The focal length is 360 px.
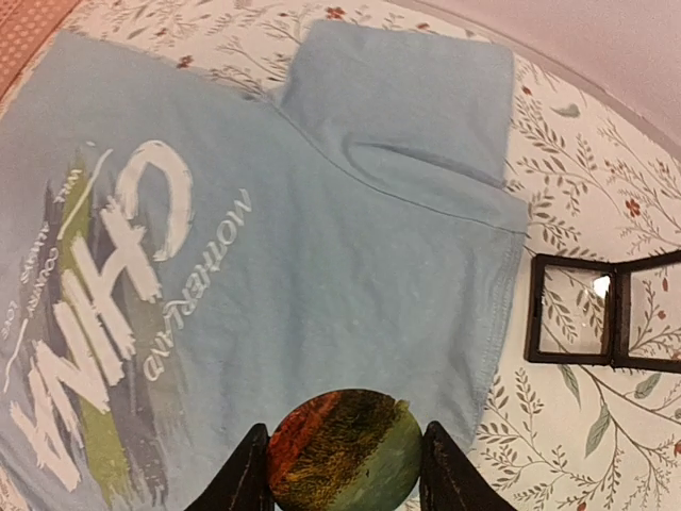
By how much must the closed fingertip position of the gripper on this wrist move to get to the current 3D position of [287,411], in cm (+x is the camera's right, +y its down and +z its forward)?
(-3.7, 4.9, 12.4)

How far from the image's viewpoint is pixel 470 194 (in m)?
0.231

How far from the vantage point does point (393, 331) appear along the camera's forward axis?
221mm

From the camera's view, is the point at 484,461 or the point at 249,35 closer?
the point at 484,461

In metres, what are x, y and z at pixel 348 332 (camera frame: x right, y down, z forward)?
(0.004, 0.050, 0.224)

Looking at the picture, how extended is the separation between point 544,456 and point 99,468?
34.6 cm

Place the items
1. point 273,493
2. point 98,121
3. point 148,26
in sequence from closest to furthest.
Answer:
point 273,493
point 98,121
point 148,26

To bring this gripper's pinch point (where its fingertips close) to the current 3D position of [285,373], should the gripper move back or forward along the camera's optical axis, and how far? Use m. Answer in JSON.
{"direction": "forward", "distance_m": 0.129}

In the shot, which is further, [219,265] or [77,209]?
[77,209]

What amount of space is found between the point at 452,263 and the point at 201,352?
0.586ft

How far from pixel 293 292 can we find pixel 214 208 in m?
0.086

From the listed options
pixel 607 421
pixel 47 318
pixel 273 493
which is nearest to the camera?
pixel 273 493

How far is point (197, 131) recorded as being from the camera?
267 millimetres

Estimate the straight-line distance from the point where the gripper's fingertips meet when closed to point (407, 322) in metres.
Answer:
0.134

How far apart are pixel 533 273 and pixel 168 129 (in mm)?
301

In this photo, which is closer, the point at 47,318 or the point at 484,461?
the point at 484,461

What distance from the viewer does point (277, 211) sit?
244mm

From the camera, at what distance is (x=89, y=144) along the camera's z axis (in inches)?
11.13

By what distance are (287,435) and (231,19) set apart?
0.356 meters

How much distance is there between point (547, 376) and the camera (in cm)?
20.4

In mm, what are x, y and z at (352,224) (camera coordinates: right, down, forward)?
(7, -19, 237)

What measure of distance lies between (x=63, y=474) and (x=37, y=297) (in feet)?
0.558

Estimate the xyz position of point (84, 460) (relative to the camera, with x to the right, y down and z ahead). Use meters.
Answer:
(-0.224, 0.180, 0.224)

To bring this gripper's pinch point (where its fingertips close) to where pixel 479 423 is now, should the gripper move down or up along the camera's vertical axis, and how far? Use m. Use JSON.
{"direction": "down", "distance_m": 0.056}

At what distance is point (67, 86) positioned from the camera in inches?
12.20

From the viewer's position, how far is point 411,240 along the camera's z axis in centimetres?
23.1

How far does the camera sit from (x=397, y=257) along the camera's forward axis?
230 millimetres
